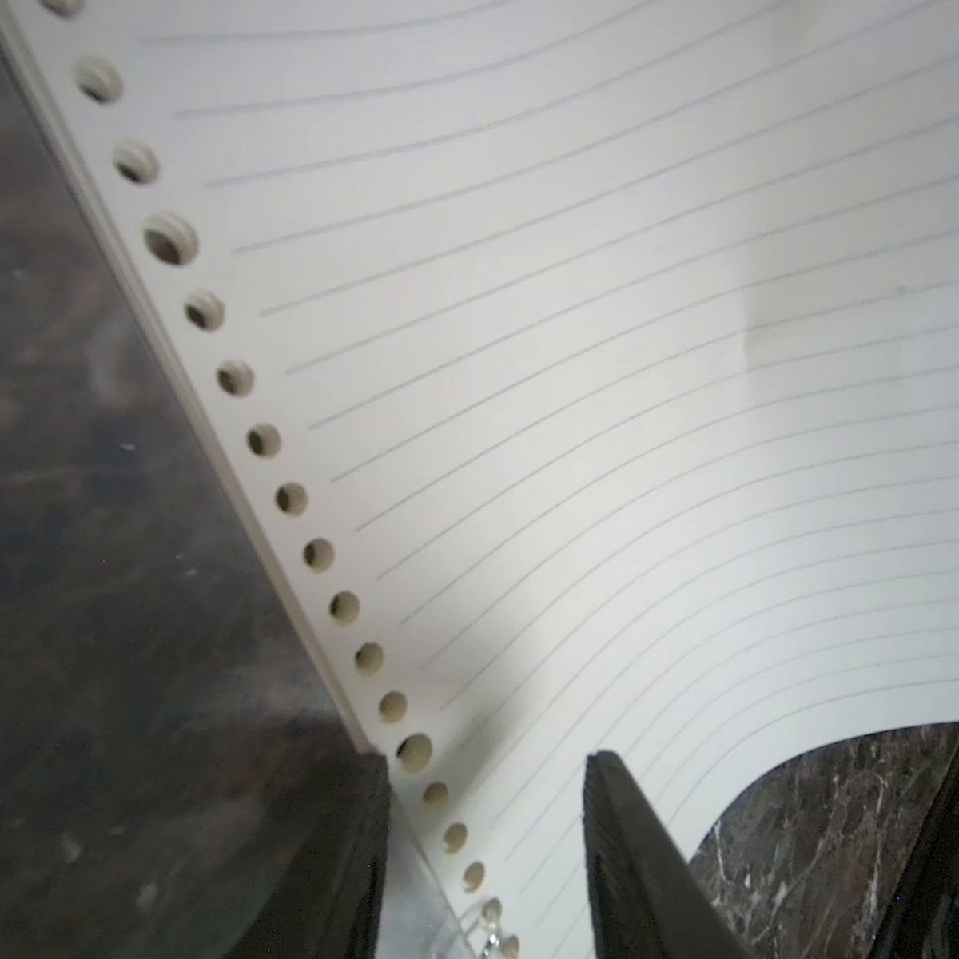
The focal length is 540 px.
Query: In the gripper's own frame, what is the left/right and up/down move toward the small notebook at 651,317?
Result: 36 mm right, then 64 mm up.
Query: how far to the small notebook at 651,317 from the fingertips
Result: 93 mm.
